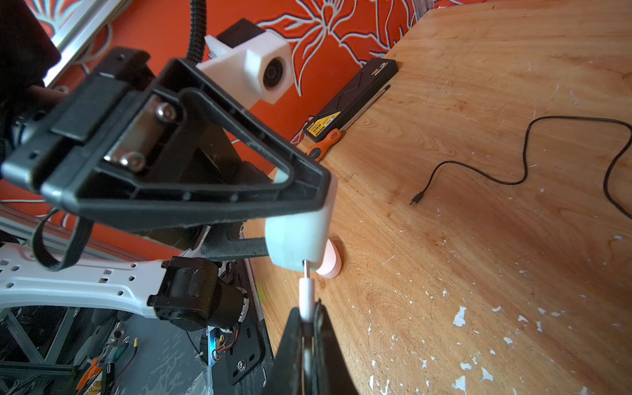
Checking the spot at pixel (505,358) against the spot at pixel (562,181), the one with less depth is the spot at pixel (505,358).
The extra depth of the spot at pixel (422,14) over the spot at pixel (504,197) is 36 cm.
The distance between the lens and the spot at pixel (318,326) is 8 cm.
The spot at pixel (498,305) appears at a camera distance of 22 cm.
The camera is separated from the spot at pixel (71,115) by 8 cm.
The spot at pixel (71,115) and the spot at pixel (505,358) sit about 33 cm from each other.
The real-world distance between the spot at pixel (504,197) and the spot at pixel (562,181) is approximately 5 cm.
